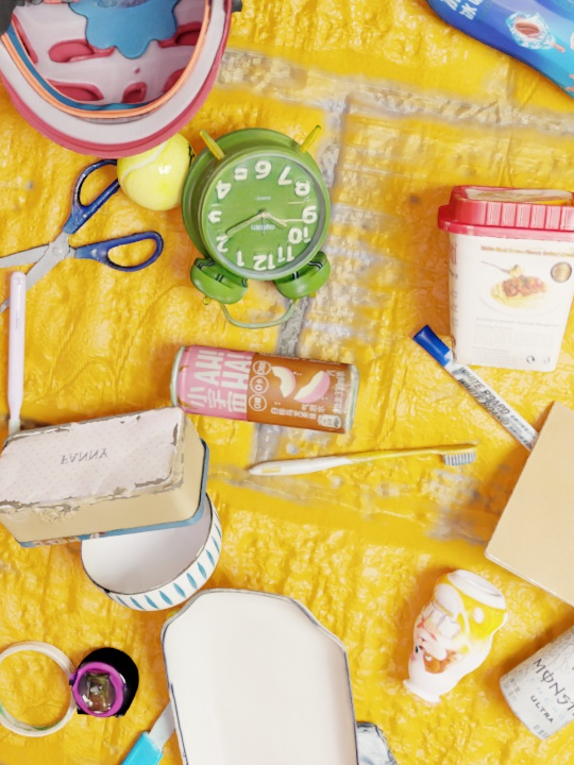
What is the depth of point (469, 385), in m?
0.780
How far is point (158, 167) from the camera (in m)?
0.750
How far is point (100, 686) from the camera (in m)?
0.833
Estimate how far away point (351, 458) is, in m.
0.802
